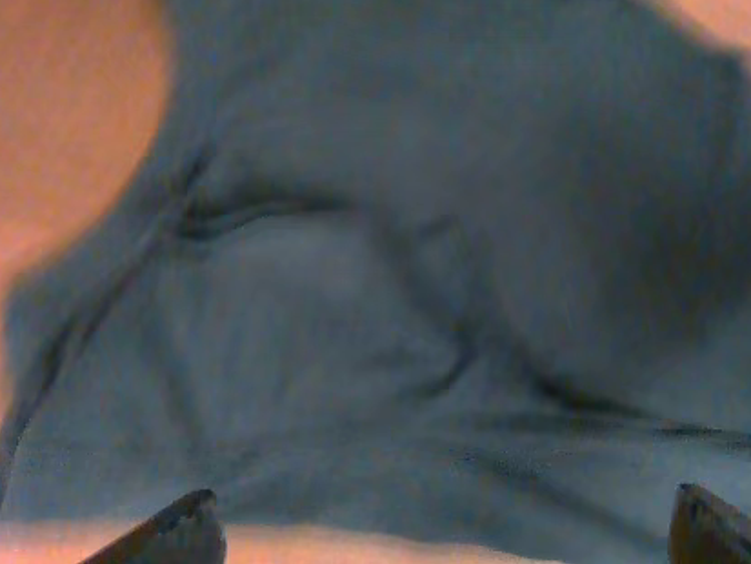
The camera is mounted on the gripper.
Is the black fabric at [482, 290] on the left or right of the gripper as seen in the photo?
Right
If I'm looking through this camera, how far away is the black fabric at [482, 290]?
35.8 centimetres
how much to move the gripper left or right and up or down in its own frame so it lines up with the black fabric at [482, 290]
Right by 1.9 centimetres, down by 7.4 centimetres
